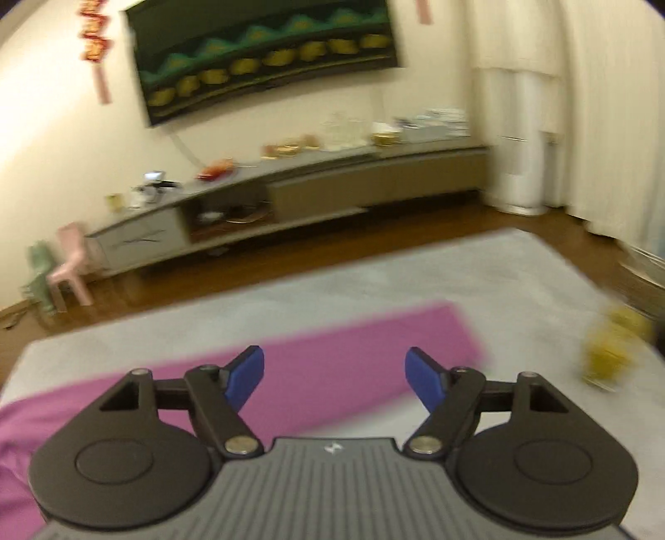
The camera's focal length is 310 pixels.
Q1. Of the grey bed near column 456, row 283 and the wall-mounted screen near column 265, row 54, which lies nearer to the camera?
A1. the grey bed

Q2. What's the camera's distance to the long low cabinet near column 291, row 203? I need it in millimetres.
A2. 1460 mm

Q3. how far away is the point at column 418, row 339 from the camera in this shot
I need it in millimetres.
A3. 377 mm

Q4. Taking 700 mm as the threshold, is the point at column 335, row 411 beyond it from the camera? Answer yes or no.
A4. no

